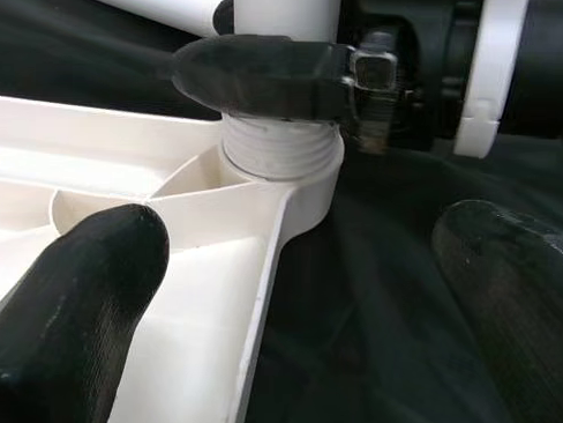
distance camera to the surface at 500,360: 80 millimeters
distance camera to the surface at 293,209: 195 millimeters
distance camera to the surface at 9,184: 188 millimeters
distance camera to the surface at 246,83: 143 millimeters
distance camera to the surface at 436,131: 147 millimeters
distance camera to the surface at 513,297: 75 millimeters
